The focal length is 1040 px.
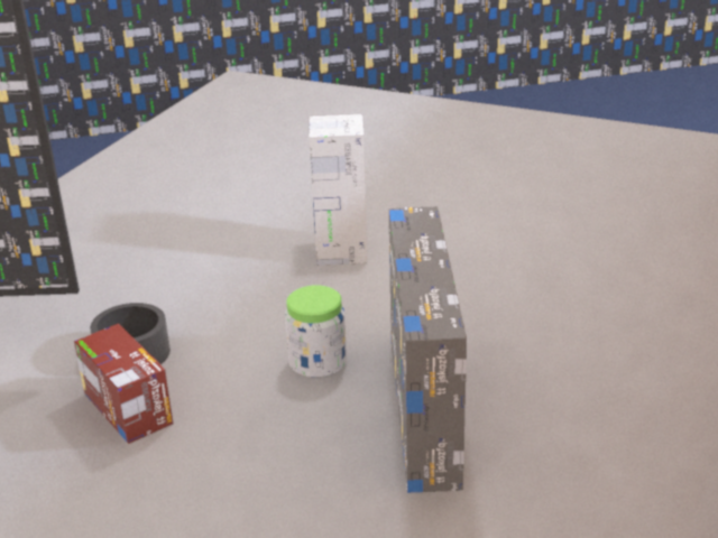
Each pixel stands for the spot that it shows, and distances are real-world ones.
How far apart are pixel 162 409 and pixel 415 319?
0.337 metres

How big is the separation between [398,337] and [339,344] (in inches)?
5.85

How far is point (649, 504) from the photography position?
1.061 metres

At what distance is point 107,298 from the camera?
1439 mm

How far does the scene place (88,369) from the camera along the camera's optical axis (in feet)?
3.936

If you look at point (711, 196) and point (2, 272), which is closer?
point (2, 272)

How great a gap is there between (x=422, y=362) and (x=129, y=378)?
0.344 m

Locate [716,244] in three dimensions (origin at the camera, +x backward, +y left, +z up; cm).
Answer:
(-151.4, -51.7, 3.5)

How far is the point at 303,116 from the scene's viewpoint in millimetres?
1992

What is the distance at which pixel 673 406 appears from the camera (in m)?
1.197

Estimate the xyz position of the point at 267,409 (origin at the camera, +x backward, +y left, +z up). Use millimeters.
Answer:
(-1214, 107, -164)

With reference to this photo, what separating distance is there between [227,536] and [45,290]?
1.287 ft

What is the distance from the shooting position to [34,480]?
1.121 meters

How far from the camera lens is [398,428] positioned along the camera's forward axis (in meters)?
1.177

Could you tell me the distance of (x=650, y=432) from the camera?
1.159 meters
